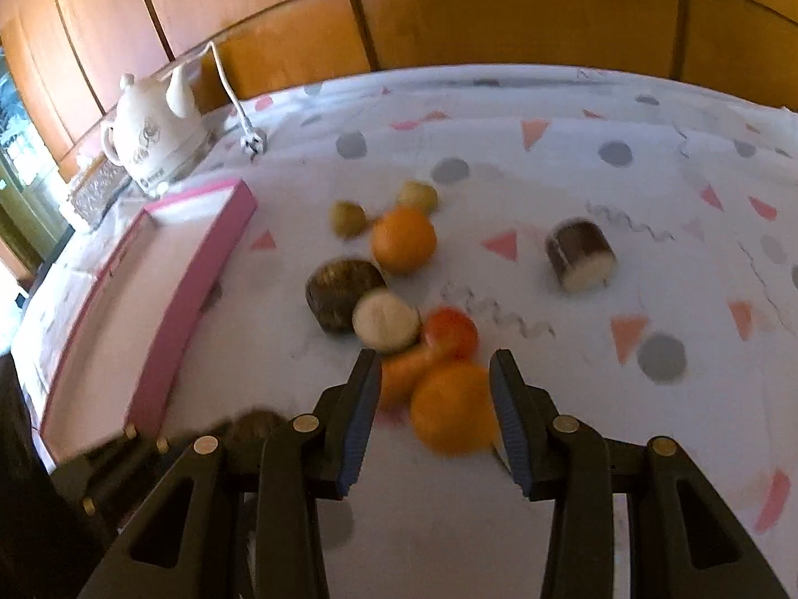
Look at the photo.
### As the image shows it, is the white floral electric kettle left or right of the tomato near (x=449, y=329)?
left

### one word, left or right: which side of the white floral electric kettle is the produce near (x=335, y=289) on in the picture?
right

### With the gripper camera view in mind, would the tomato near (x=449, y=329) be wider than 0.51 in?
yes

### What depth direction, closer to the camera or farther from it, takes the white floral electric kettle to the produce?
closer

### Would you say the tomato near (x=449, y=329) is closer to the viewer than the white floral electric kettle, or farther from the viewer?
closer

